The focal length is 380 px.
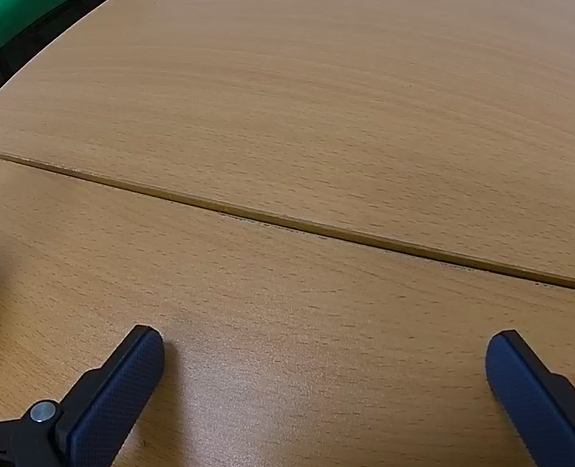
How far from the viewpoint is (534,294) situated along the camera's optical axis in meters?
0.10

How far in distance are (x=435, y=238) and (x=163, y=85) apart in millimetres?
154

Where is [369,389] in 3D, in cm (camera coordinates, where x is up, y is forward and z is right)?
(-4.2, 9.5, 2.1)

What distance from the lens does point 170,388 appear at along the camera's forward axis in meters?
0.10

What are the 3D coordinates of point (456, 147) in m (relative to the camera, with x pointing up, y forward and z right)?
(0.035, 0.143, 0.069)

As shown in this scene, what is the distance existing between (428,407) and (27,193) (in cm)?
18.1

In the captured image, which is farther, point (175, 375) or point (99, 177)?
point (99, 177)

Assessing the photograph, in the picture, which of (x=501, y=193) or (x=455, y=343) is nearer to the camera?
(x=455, y=343)

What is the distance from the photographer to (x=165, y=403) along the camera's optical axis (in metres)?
0.10

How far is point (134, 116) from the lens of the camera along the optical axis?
0.17 m

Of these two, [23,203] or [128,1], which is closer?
[23,203]

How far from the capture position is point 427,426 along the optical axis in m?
0.09

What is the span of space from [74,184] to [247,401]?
0.12 m

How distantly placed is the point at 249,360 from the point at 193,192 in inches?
2.65

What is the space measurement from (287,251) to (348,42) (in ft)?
0.46

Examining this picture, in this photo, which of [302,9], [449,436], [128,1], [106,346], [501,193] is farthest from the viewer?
[128,1]

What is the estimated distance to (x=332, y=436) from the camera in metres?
0.09

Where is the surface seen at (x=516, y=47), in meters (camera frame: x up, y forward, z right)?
(0.121, 0.195, 0.147)

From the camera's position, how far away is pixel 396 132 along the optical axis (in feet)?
0.49

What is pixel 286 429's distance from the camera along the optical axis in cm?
9.1

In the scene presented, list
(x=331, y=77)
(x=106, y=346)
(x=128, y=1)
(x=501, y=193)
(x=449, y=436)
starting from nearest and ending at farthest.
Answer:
(x=449, y=436) < (x=106, y=346) < (x=501, y=193) < (x=331, y=77) < (x=128, y=1)

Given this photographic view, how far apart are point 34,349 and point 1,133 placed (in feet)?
0.50

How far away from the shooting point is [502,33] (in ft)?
0.68
